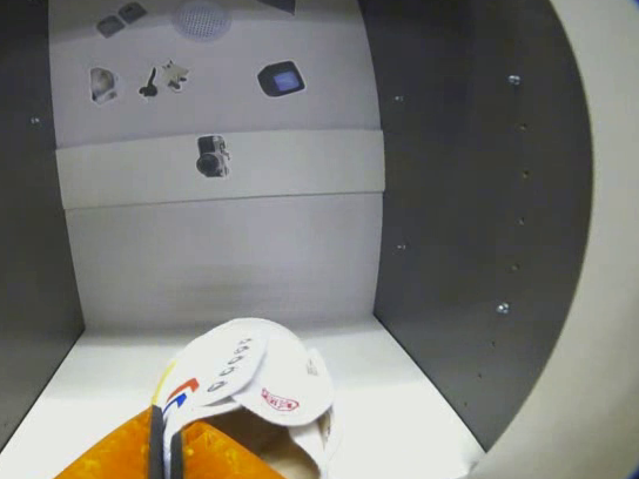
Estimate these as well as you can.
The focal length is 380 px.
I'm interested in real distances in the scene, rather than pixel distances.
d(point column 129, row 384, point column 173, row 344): 0.081 m
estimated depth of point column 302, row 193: 0.388 m
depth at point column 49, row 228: 0.288 m
